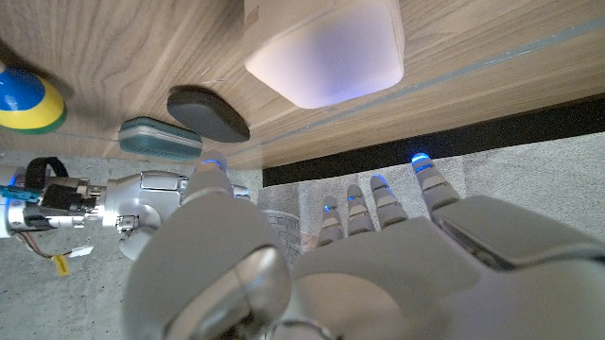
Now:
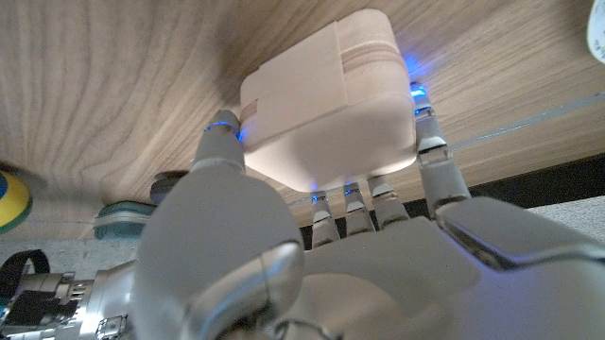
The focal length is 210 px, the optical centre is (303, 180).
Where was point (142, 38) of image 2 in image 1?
out of view
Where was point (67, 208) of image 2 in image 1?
[91, 121]
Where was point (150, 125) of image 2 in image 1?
[165, 29]
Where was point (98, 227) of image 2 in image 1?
[122, 139]
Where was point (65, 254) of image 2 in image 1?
[93, 170]
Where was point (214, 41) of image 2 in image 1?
out of view
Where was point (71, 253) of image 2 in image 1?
[98, 169]
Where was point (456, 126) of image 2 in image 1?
[461, 46]
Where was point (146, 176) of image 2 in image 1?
[161, 89]
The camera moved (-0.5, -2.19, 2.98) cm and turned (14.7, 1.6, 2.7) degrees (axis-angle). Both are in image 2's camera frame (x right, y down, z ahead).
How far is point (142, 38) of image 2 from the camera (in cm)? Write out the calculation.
Same point in image 1: out of view, so can't triangulate
Estimated depth ~ 10.3 cm
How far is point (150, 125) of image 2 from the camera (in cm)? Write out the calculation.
Same point in image 1: (165, 29)
Lens distortion: small, but non-square pixels can throw off triangulation
Estimated depth ~ 16.1 cm
